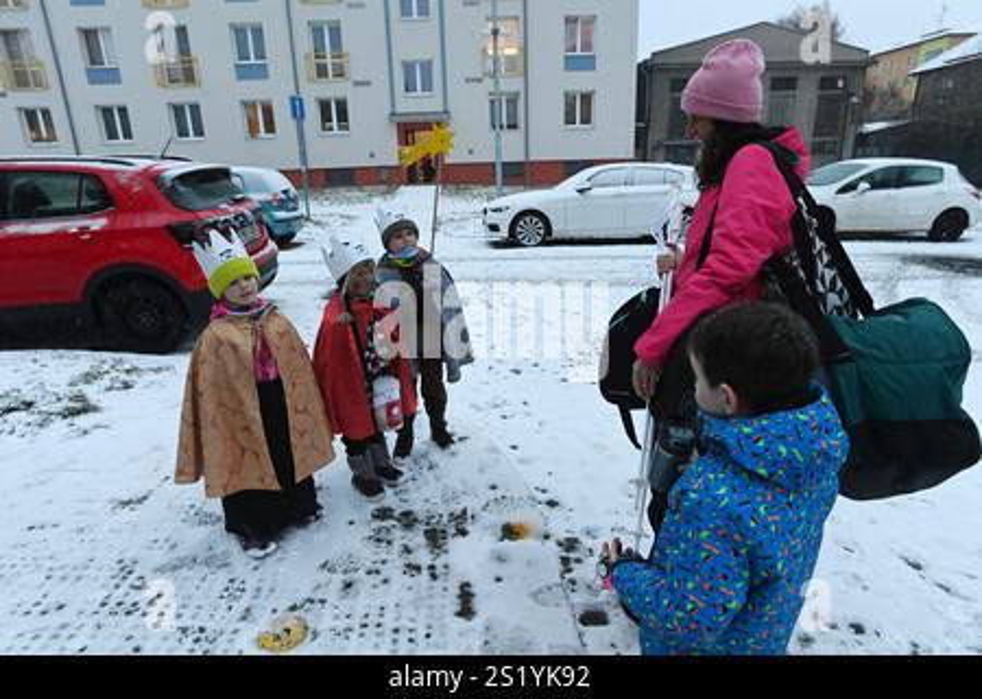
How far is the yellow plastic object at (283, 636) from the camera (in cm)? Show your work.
Opposite edges: (259, 649), (305, 620)
Actual size ≈ 21.3 cm
Size in pixels = √((305 − 259)² + (649 − 620)²) = 54 px
Focal length ≈ 610 px
Depth = focal length × actual size / size in pixels = 610 × 21.3 / 54 = 240.6 cm
